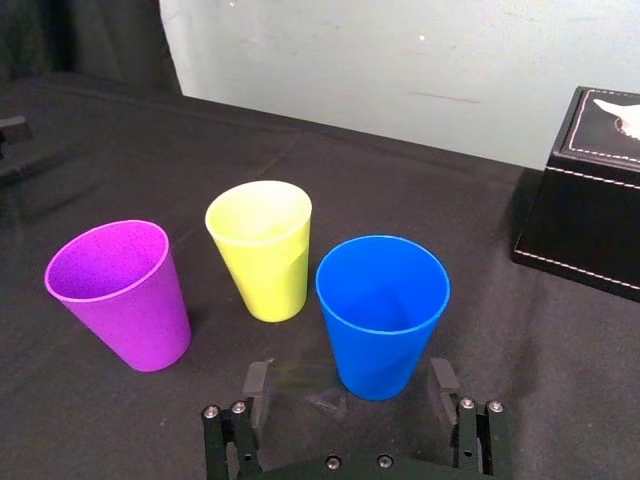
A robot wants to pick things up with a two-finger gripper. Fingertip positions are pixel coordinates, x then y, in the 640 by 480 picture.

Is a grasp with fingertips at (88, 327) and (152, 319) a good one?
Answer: No

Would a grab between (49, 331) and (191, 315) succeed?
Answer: Yes

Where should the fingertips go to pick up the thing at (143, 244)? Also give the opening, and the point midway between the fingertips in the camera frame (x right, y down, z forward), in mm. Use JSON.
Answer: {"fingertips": [[52, 332], [195, 259]], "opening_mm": 85, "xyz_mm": [-115, 28, 232]}

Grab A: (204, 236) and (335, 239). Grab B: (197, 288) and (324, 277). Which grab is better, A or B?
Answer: A

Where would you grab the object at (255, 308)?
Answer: [[199, 258], [329, 232]]

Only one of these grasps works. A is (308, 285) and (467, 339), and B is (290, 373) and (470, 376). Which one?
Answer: A

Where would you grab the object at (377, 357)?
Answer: [[300, 309], [462, 324]]

